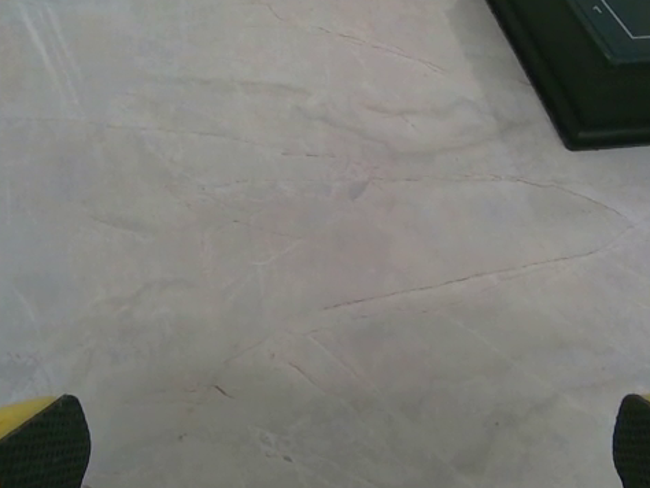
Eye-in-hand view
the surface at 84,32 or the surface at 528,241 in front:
surface at 528,241
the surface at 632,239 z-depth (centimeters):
19
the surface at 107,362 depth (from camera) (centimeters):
16
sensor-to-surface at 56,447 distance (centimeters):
9
